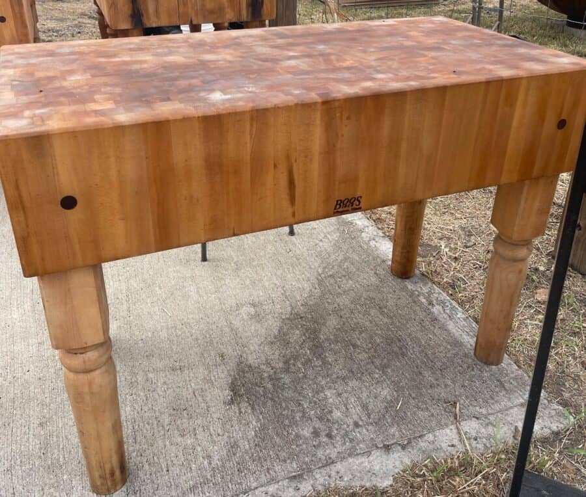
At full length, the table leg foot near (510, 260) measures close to 0.5 m.
